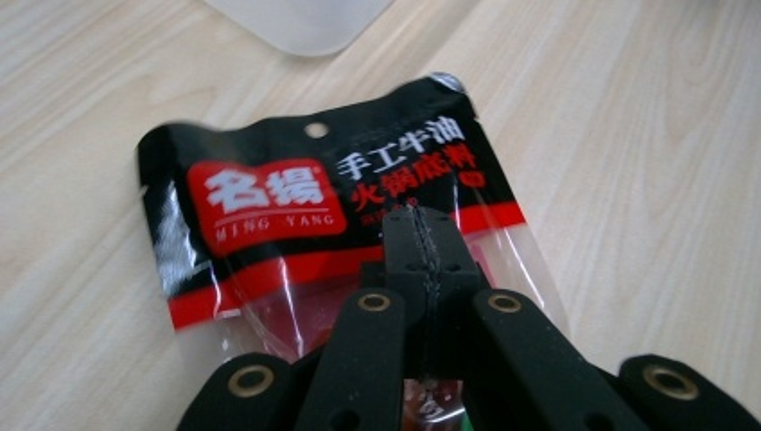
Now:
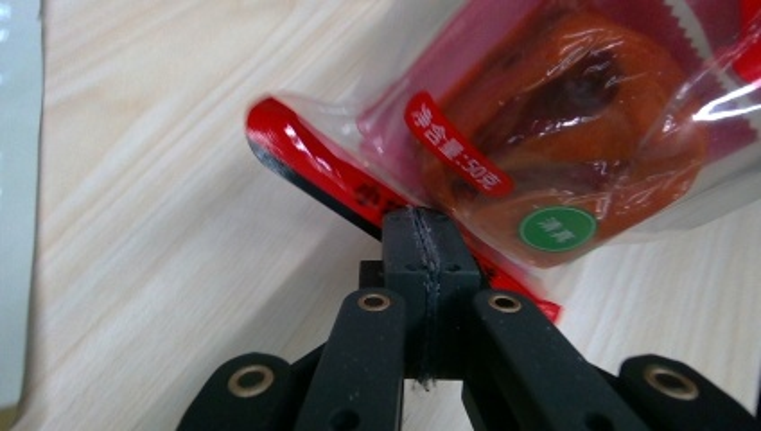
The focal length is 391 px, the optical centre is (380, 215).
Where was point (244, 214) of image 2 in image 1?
[156, 396]
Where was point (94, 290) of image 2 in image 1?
out of view
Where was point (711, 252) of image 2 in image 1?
[727, 363]
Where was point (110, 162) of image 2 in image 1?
out of view
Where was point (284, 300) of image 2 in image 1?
out of view
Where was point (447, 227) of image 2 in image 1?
on the gripper
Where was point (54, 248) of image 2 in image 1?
out of view
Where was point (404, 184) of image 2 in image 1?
hidden
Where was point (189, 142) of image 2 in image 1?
[84, 304]
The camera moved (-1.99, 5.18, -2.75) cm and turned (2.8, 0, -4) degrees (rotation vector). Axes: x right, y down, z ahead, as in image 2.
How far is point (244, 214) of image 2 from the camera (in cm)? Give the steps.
In image 1: (156, 396)
Lens distortion: small
With the camera's turn undone = (156, 396) rotated by (-2.8, 0, 4) degrees = (138, 403)
Shift in y = 403 - 214 = 189 px
Pixels from centre = 403 - 215 = 188 px
Depth = (focal length * move down - pixels from centre * move ahead) / shift = (391 * 5.18 - 188 * (-2.75)) / 189 = (2025.38 - (-517)) / 189 = 2542.38 / 189 = 13.5 cm
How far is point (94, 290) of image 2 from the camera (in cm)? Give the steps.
In image 1: out of view, so can't triangulate
Estimated depth ≈ 11.7 cm
